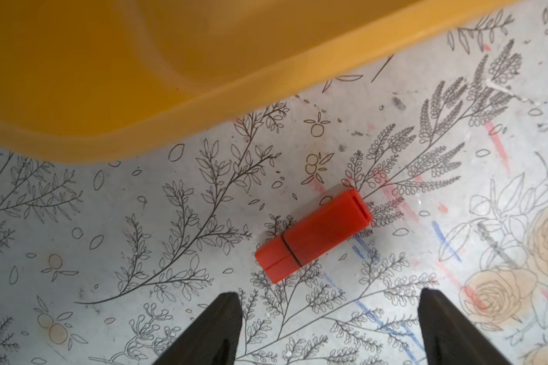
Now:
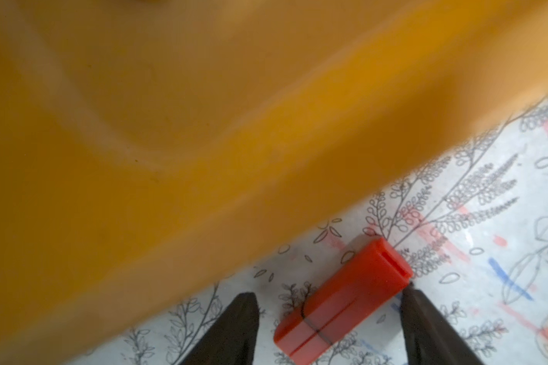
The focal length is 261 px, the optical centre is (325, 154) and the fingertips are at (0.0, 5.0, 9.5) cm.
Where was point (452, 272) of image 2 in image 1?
[403, 228]
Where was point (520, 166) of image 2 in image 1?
[464, 152]
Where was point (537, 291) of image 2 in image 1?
[465, 254]
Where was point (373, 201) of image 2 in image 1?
[353, 159]
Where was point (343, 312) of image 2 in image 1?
[313, 241]
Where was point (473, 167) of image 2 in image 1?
[431, 147]
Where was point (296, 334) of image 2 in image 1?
[273, 253]
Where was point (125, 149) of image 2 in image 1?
[170, 78]
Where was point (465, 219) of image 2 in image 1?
[419, 186]
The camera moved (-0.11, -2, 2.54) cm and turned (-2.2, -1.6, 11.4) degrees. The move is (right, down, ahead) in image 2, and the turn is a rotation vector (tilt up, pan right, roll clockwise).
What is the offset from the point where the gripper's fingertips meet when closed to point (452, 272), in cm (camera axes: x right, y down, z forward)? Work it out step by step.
Same point in image 1: (403, 228)
Lens distortion: small
Corrected for the turn = (403, 228) rotated by (2.2, 1.6, -11.4) degrees = (422, 200)
Parallax in y = 200 - 272 = -72 px
Pixels from centre = 200 - 154 = 46 px
Depth = (focal length * move down - pixels from centre * move ahead) / parallax = (261 * (-2) - 46 * 2.54) / (-72) = (-522 - 116.84) / (-72) = -638.84 / (-72) = 8.9 cm
Right of the camera ~ 4.3 cm
Down from the camera ~ 3.8 cm
Offset = (right, down, depth) - fingertips = (4.3, 3.8, 8.9) - (0.0, 5.0, 9.5) = (4.3, -1.2, -0.6) cm
Is that point where the fingertips would close? maybe
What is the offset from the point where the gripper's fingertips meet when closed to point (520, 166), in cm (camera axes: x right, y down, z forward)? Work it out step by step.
Same point in image 1: (464, 152)
Lens distortion: small
Corrected for the turn = (464, 152) rotated by (2.2, 1.6, -11.4) degrees = (470, 113)
Parallax in y = 113 - 166 = -53 px
Pixels from centre = 113 - 154 = -41 px
Depth = (focal length * move down - pixels from centre * move ahead) / parallax = (261 * (-2) - (-41) * 2.54) / (-53) = (-522 - (-104.14)) / (-53) = -417.86 / (-53) = 7.9 cm
Right of the camera = (x - centre x) * depth / focal length = (520 - 325) * 7.9 / 261 = 5.9 cm
Down from the camera = (y - centre y) * depth / focal length = (166 - 154) * 7.9 / 261 = 0.4 cm
Offset = (right, down, depth) - fingertips = (5.9, 0.4, 7.9) - (0.0, 5.0, 9.5) = (5.9, -4.6, -1.6) cm
Is that point where the fingertips would close? no
